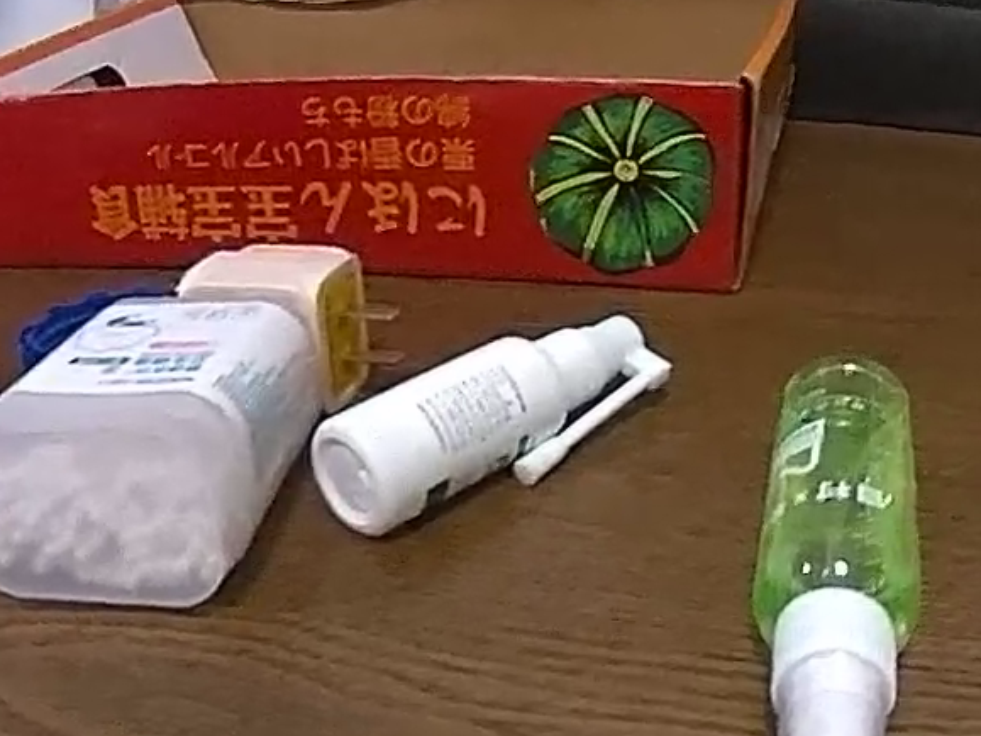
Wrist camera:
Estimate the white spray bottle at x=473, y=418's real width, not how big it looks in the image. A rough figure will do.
Around 3cm

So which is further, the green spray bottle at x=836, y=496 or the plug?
The plug

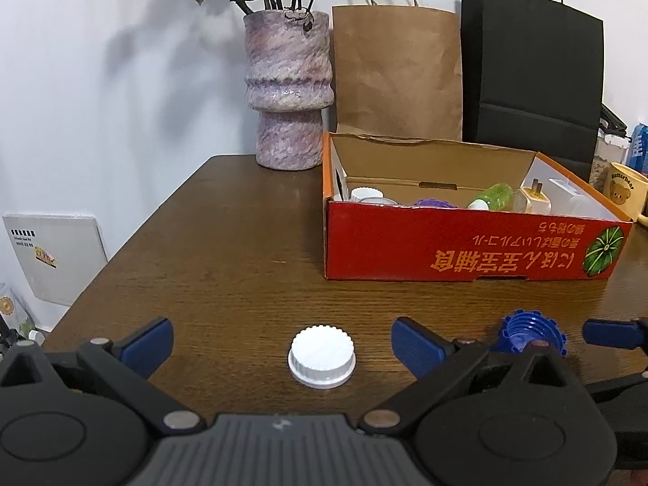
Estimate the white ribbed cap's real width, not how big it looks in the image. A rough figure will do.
Around 4cm

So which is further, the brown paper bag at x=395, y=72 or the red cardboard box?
The brown paper bag

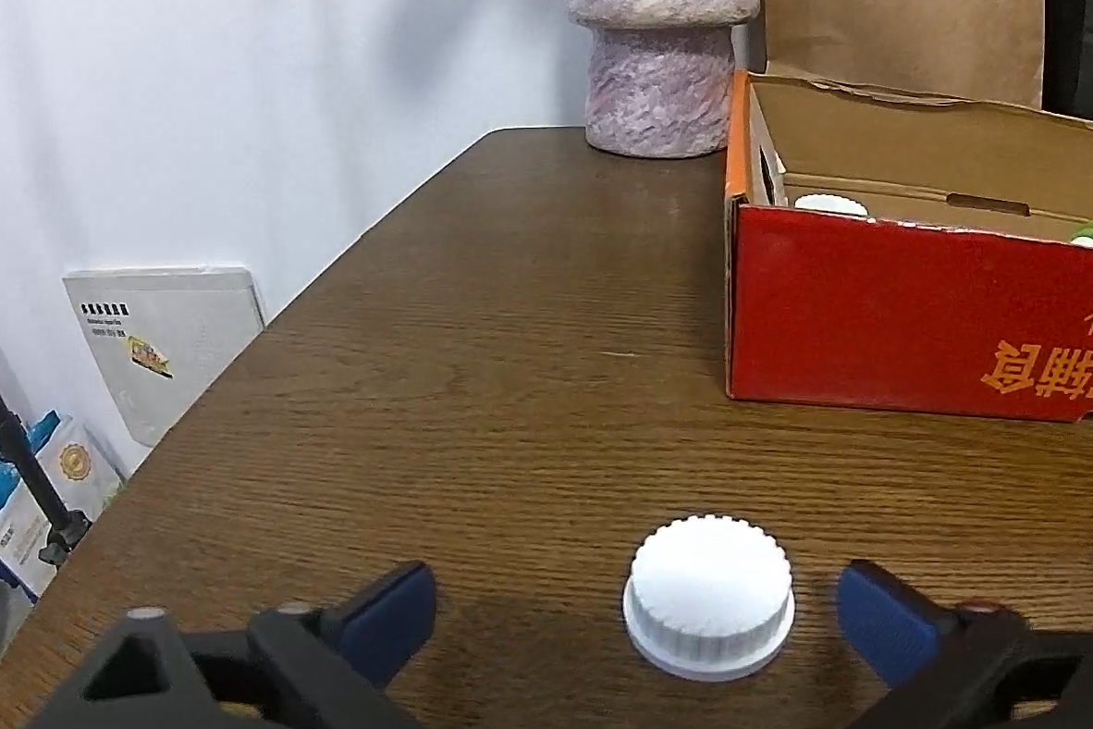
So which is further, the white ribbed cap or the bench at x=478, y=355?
The bench

